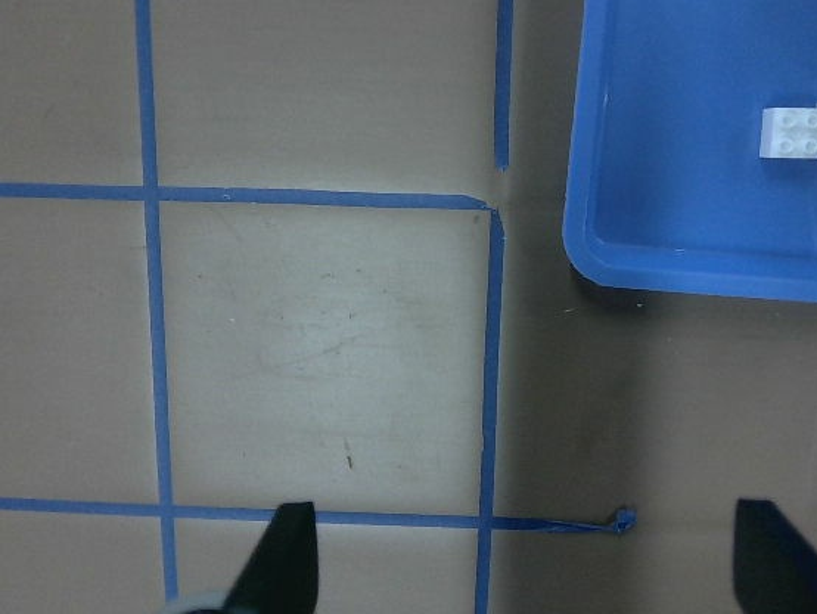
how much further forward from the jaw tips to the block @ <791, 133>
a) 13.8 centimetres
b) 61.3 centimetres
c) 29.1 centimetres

c

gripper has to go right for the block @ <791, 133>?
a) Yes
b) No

a

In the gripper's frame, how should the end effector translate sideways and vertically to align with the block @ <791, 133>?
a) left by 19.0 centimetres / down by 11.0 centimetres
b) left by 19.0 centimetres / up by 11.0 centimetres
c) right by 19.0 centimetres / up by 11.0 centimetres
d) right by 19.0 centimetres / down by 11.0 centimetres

c

